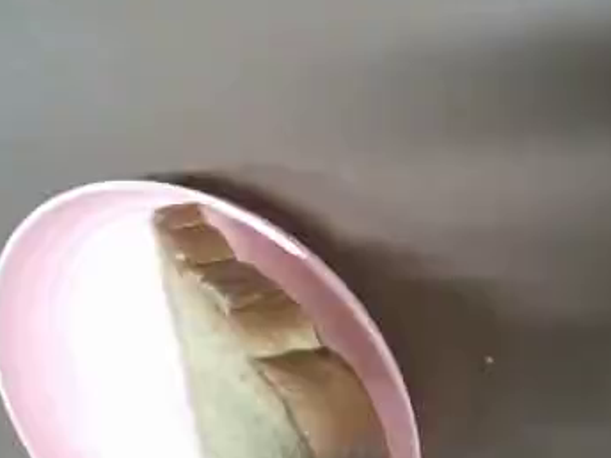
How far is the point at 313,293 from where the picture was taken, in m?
0.242

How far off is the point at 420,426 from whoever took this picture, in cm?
26.3

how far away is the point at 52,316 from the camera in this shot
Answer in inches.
12.3

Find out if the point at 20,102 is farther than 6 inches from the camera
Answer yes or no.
yes

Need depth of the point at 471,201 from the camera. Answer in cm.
22.7

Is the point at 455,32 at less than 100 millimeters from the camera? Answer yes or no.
no

